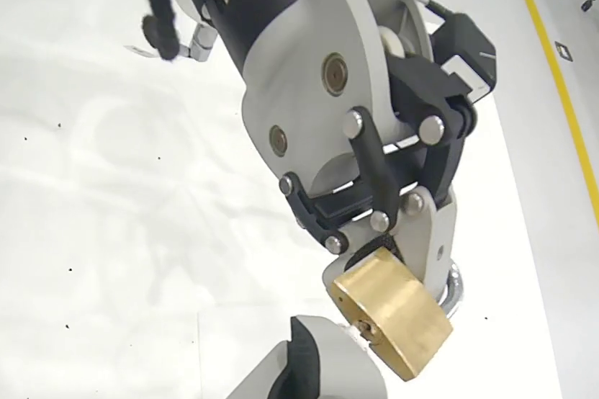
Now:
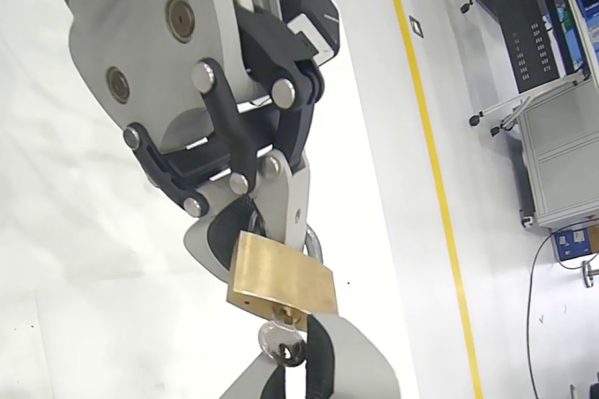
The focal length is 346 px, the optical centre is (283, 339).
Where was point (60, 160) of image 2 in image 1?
[224, 210]
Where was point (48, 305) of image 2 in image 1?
[206, 330]
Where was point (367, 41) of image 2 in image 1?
[508, 72]
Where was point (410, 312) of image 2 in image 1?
[562, 359]
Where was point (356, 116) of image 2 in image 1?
[501, 150]
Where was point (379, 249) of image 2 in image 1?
[528, 286]
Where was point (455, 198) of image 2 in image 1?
out of view
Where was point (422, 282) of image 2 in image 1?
[579, 326]
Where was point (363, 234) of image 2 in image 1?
[509, 270]
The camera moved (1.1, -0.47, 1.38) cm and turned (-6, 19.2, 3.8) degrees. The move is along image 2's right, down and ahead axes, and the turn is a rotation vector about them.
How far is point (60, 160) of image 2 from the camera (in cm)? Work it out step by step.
Same point in image 1: (224, 210)
Lens distortion: too large to triangulate
Depth ≈ 26.3 cm
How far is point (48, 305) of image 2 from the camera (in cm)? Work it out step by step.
Same point in image 1: (206, 330)
Lens distortion: too large to triangulate
Depth ≈ 25.2 cm
